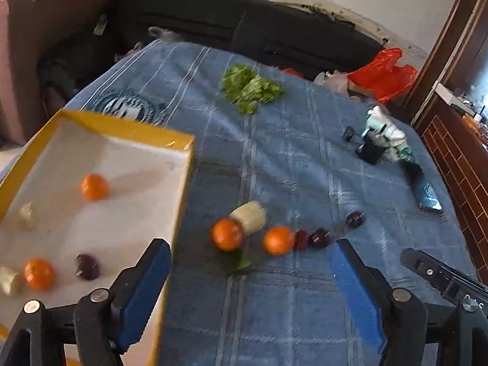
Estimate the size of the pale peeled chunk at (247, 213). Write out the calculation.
True size ≈ 3.8 cm
Edge pixels: (240, 205), (260, 229)
Apparent size = sqrt((260 - 240)^2 + (229 - 205)^2) = 31 px
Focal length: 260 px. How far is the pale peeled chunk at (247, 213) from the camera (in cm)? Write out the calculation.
Distance from the camera = focal length * true size / apparent size = 260 * 3.8 / 31 = 31.9 cm
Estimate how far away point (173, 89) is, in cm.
50.5
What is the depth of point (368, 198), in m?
0.441
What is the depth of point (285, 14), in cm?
131.9
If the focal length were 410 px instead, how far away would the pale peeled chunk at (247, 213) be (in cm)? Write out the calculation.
Distance from the camera = focal length * true size / apparent size = 410 * 3.8 / 31 = 50.3 cm
